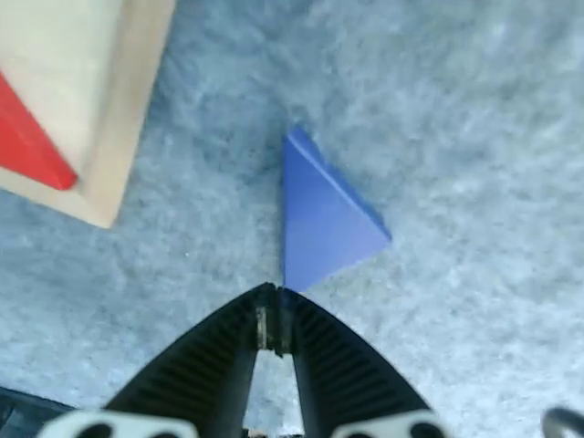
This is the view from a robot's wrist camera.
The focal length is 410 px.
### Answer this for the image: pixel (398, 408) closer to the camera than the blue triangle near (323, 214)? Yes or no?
Yes.

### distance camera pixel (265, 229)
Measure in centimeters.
14.3 cm.

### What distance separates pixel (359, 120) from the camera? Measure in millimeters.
Roughly 119 mm.

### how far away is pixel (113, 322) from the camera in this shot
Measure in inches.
Depth: 7.0 in.

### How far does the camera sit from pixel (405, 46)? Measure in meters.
About 0.107 m.

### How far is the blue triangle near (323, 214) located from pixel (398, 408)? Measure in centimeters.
Roughly 6.6 cm.

